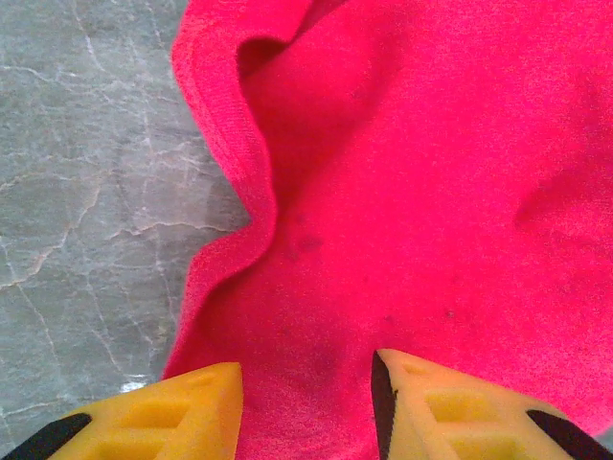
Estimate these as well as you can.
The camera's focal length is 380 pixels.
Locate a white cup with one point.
I can't find the white cup in this picture.
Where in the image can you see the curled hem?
(235,163)
